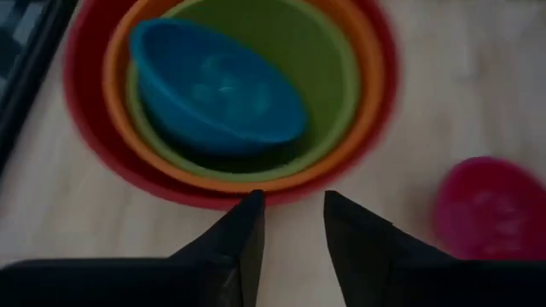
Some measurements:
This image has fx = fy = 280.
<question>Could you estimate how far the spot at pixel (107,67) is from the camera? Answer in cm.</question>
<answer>21.1</answer>
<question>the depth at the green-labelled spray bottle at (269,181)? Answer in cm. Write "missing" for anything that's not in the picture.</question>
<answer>missing</answer>
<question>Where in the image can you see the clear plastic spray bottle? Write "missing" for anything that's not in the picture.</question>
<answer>missing</answer>
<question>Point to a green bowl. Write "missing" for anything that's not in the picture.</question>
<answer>(316,59)</answer>
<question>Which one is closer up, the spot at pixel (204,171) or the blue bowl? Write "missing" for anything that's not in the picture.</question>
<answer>spot at pixel (204,171)</answer>
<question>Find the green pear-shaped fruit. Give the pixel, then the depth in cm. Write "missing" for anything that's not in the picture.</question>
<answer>missing</answer>
